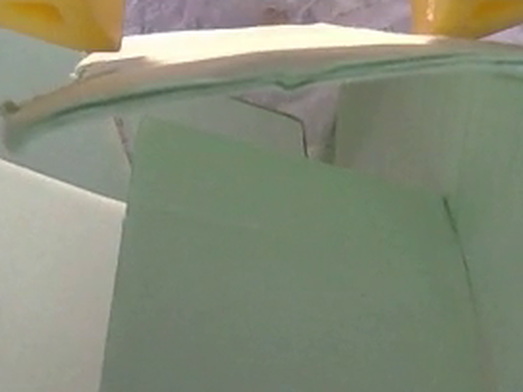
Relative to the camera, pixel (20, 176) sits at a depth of 174 millimeters.
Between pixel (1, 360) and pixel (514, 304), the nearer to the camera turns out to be pixel (514, 304).
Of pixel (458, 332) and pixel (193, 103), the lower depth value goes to pixel (458, 332).
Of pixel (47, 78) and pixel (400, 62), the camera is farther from pixel (47, 78).
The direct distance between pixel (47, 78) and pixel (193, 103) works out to 35 millimeters.
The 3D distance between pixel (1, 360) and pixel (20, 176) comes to 48 millimeters.
